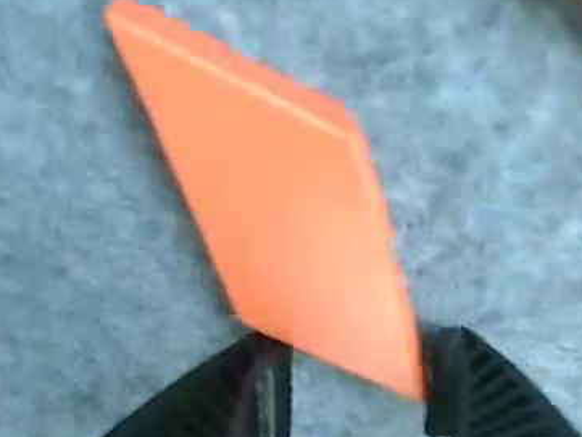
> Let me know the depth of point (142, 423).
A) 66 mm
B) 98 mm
B) 98 mm
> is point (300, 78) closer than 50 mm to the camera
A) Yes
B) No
B) No
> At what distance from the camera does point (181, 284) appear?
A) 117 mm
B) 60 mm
A) 117 mm
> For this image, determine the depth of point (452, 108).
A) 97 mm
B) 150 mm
A) 97 mm
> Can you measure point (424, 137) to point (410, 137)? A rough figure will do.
2 mm
